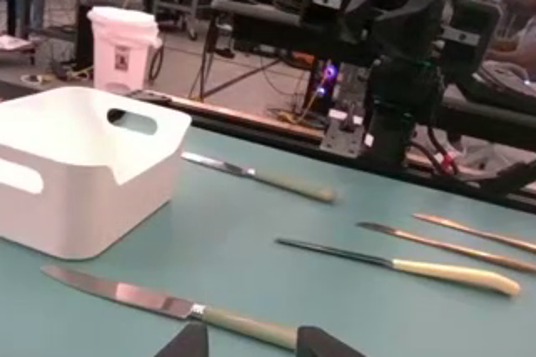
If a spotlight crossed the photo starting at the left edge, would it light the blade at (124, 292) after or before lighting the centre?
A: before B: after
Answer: A
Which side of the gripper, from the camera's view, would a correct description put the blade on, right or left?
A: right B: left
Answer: B
